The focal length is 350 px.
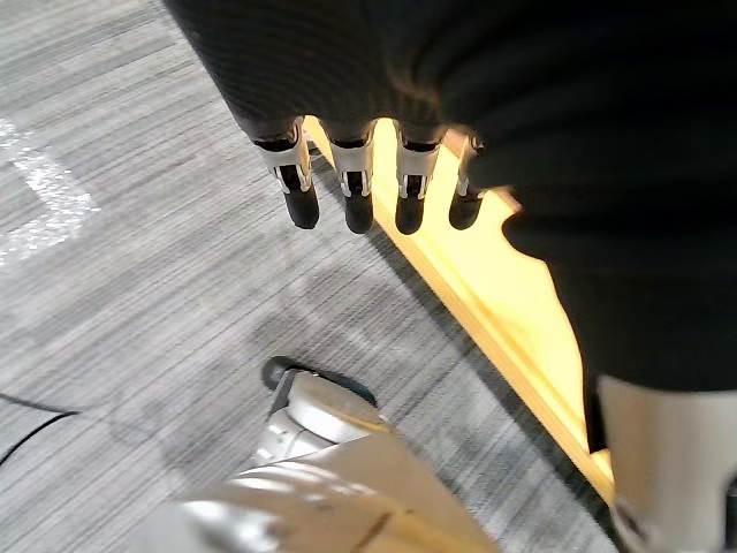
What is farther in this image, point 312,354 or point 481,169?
point 312,354

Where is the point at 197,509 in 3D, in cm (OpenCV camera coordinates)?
(-8.6, 10.5, 16.3)

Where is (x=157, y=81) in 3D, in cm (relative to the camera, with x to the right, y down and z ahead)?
(-39.2, -36.2, 61.2)

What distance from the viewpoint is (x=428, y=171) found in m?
0.136

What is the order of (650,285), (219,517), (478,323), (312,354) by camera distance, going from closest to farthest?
(650,285) → (219,517) → (478,323) → (312,354)

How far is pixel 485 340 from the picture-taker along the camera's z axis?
0.418 meters

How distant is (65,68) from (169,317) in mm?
485

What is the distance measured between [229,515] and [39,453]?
486 mm

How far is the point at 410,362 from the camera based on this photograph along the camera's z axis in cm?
56.7

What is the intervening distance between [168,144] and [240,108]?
63.2cm

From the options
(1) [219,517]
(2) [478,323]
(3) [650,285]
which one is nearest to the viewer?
(3) [650,285]

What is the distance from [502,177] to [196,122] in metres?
0.692

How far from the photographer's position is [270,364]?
51.2 centimetres

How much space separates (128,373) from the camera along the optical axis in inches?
19.31

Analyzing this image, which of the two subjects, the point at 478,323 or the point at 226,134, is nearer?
the point at 478,323

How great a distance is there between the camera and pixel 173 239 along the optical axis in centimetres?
55.0

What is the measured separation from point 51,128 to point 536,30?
0.787 m

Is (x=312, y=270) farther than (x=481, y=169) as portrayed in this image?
Yes

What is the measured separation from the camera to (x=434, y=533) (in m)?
0.182

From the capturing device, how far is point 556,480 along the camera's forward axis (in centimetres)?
56.5

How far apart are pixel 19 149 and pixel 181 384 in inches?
18.00

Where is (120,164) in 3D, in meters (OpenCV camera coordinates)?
(-0.422, -0.200, 0.565)

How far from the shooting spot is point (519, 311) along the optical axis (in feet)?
1.326
